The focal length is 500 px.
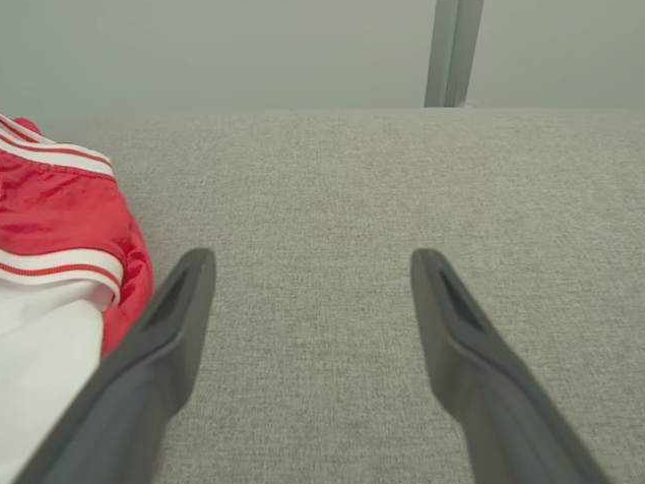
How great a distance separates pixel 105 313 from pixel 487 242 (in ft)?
0.654

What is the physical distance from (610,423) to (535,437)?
0.161 meters

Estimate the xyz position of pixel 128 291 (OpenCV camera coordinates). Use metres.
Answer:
(-0.090, 0.023, 0.226)

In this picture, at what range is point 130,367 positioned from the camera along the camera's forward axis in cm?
7.4

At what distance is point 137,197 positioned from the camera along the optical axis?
12.65 inches

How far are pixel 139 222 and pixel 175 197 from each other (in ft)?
0.103

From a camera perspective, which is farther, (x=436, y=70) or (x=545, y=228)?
(x=436, y=70)

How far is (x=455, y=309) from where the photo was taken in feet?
0.302

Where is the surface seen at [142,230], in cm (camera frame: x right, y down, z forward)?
(-10.7, -0.7, 29.2)

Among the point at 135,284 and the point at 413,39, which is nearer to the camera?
the point at 135,284

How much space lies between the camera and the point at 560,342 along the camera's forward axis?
0.226 metres

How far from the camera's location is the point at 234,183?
33.3 cm

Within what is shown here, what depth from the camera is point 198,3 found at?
68.2 cm

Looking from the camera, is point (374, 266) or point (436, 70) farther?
point (436, 70)

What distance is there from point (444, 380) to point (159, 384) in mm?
47

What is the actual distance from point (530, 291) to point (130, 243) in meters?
0.200

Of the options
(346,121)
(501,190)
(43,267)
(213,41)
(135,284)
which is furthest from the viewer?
(213,41)

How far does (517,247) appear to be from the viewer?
0.275m

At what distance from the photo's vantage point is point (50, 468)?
0.195 ft

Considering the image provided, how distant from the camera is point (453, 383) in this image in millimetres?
84

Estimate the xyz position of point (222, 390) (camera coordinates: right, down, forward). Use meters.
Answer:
(-0.042, 0.062, 0.207)

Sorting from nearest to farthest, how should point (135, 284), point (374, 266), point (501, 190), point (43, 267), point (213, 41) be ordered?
point (43, 267) → point (135, 284) → point (374, 266) → point (501, 190) → point (213, 41)

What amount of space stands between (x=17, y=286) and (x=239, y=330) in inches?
3.73
